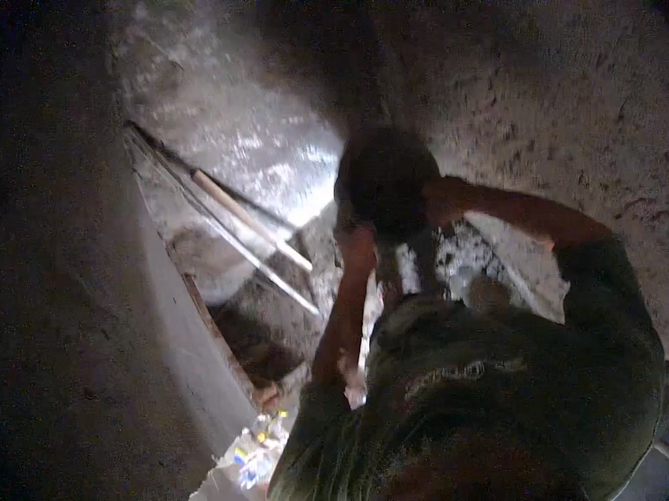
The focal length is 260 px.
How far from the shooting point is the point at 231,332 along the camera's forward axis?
1831 mm

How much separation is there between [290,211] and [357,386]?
46.05 inches

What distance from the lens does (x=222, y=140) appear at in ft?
2.559

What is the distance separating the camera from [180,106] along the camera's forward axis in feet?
1.839

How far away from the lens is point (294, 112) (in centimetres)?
87.9

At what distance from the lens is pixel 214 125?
0.707 m

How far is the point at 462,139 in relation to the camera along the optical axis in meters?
0.720

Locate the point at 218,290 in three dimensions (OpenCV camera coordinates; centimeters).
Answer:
(-76.8, 25.9, 156.9)

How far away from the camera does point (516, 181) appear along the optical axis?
0.614 meters

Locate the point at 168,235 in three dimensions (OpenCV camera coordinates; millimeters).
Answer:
(-715, -73, 940)

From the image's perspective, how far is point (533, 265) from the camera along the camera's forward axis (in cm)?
89.9

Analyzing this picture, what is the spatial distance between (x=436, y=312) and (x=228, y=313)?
1726 millimetres

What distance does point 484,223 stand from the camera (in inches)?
44.91

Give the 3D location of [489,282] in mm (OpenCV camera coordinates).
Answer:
(888, 178, 1282)
